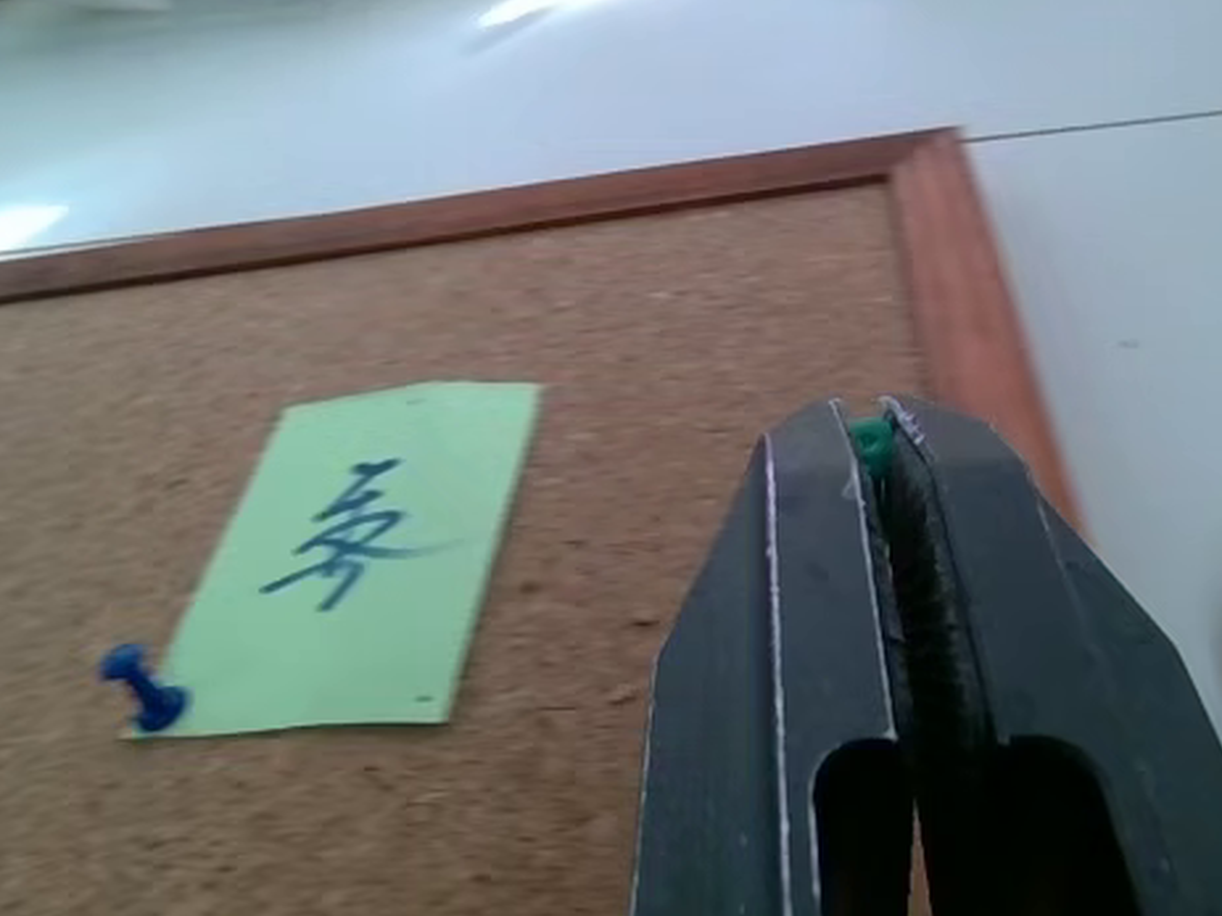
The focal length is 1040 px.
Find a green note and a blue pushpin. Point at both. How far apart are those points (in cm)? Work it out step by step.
Green note: at (336, 603), depth ≈ 16.5 cm
Blue pushpin: at (125, 666), depth ≈ 14.8 cm
Offset in the image plane ≈ 2.5 cm
Depth offset = 16.5 - 14.8 = 1.7 cm
Straight-line distance = sqrt(offset in the image plane^2 + depth offset^2) = sqrt(2.5^2 + 1.7^2) = 3.0 cm
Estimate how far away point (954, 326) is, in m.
0.192
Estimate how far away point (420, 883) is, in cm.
12.9
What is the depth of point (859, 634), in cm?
6.4
